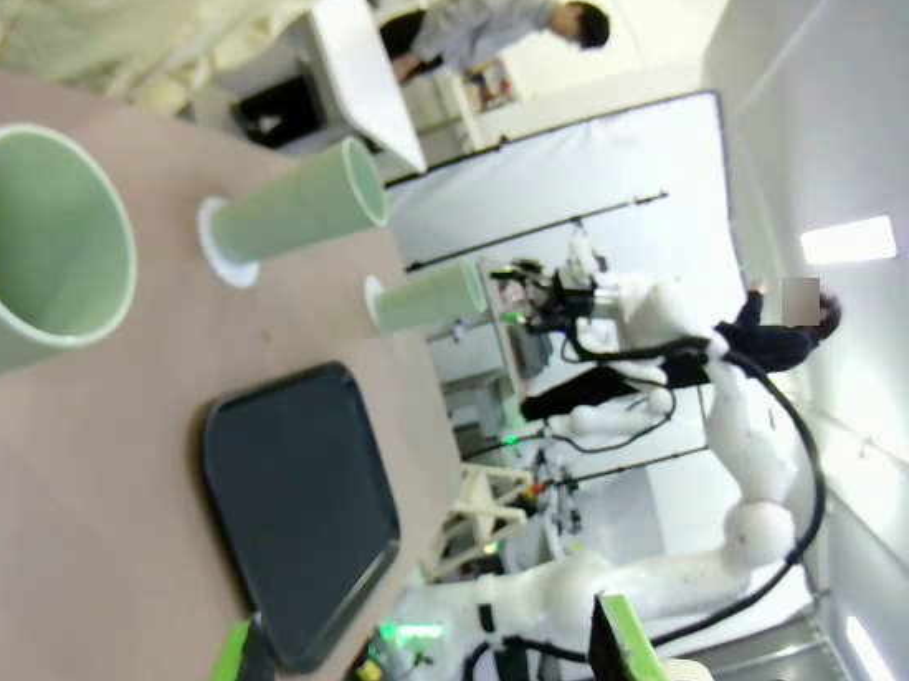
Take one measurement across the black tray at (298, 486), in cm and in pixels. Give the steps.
Actual size ≈ 26.5 cm
Edge pixels: (265, 385), (343, 632)
Size in the image = √((343 - 265)² + (632 - 385)²) = 259 px
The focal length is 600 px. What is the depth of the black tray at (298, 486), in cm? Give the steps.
Distance = focal length × actual size / size in the image = 600 × 26.5 / 259 = 61.4 cm
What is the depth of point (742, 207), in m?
3.449
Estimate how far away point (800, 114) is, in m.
2.256
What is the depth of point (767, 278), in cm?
345.3
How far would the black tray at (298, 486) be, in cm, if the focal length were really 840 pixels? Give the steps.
Distance = focal length × actual size / size in the image = 840 × 26.5 / 259 = 85.9 cm
